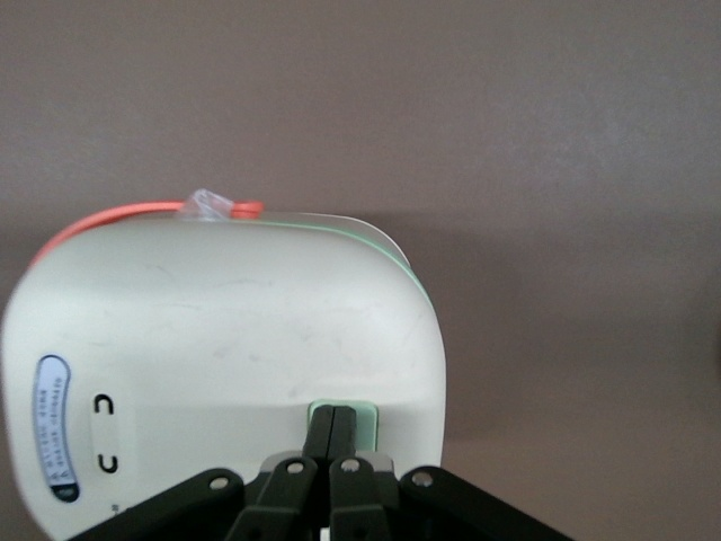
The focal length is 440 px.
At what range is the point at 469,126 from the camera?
31.7 centimetres

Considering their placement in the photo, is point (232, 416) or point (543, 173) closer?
point (232, 416)

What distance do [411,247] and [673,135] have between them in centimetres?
20.5

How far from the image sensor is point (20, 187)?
13.25 inches

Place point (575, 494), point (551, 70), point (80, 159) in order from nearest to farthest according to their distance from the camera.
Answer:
point (551, 70), point (80, 159), point (575, 494)

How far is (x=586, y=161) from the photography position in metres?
0.318

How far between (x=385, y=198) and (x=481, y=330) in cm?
12.8

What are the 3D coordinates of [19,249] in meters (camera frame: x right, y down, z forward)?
(-0.277, -0.017, 0.345)

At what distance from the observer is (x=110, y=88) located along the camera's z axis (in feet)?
1.057

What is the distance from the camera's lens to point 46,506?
6.83 inches

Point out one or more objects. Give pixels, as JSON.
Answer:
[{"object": "little green button", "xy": [358, 419]}]

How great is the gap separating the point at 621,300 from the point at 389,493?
11.97 inches

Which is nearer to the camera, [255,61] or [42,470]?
[42,470]

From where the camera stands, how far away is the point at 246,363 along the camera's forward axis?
157mm

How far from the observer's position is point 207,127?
1.065ft

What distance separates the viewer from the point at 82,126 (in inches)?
12.89

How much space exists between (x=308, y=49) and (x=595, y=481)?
16.35 inches

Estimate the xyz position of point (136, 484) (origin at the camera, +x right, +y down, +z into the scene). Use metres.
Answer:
(-0.090, 0.084, 0.170)
